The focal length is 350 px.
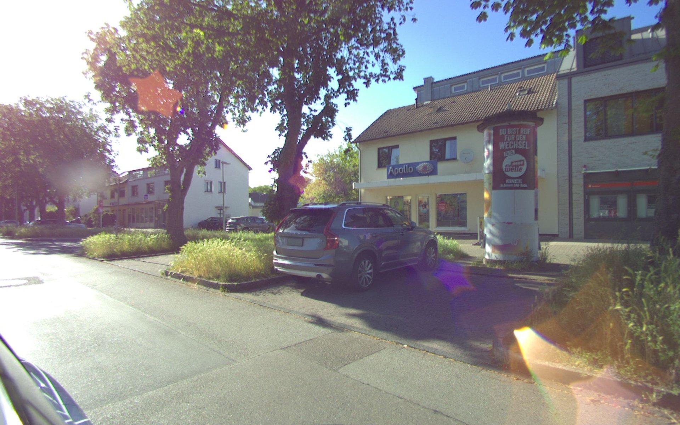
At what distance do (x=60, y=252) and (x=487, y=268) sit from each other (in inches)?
666

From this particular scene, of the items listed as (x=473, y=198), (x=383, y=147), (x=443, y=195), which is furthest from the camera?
(x=383, y=147)

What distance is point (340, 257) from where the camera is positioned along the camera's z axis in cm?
638

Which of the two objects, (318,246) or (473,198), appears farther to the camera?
(473,198)

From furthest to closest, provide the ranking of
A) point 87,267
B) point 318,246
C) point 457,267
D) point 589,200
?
1. point 589,200
2. point 87,267
3. point 457,267
4. point 318,246

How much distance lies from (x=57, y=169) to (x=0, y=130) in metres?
4.87

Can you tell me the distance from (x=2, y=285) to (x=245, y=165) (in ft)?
126

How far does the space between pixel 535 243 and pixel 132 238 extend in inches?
552

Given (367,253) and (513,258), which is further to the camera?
(513,258)

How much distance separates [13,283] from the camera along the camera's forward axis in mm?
7930

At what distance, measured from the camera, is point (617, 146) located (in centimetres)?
1511

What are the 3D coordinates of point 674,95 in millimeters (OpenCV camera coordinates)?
(4603, -1529, 4792)

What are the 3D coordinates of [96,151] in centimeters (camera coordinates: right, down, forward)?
(-2139, -528, 3179)

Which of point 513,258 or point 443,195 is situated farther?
point 443,195

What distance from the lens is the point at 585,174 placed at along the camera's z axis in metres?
15.8

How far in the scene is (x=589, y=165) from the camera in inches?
618

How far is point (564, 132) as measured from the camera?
16.2 m

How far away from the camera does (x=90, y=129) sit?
29784 millimetres

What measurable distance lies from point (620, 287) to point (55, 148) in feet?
112

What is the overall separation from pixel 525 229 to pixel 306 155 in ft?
20.7

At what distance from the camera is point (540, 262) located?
357 inches

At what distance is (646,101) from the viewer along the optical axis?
492cm

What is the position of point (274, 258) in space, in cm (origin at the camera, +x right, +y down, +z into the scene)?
(-125, 94, 731)
